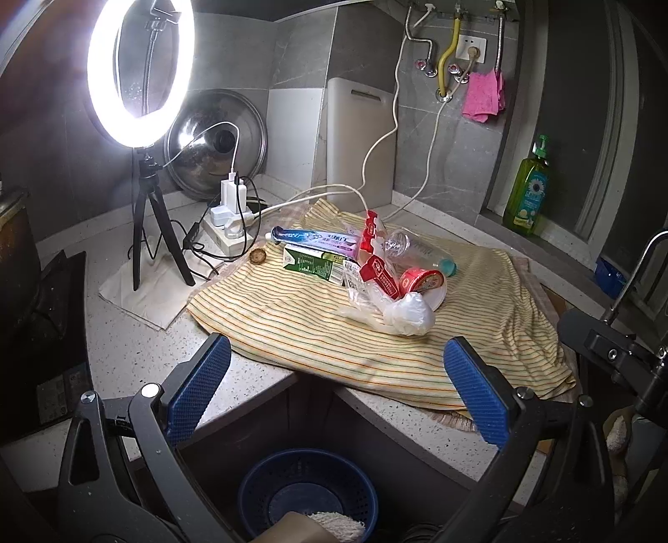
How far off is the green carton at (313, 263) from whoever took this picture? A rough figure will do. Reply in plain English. The distance from the camera to the green carton at (313, 263) is 41 centimeters.
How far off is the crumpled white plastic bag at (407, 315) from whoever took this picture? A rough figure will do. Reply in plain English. The distance from the camera to the crumpled white plastic bag at (407, 315) is 26 centimeters.
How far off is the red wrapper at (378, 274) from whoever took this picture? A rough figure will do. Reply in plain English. The distance from the camera to the red wrapper at (378, 274) is 34 centimeters.
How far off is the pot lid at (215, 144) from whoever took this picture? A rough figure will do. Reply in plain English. The distance from the camera to the pot lid at (215, 144) is 55 centimeters.
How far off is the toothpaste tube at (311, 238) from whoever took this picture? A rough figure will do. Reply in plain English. The distance from the camera to the toothpaste tube at (311, 238) is 42 centimeters.
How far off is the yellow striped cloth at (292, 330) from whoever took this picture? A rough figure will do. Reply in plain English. The distance from the camera to the yellow striped cloth at (292, 330) is 31 centimeters.
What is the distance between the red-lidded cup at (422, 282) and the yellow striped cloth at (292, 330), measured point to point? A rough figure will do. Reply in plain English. The red-lidded cup at (422, 282) and the yellow striped cloth at (292, 330) sit about 19 centimeters from each other.
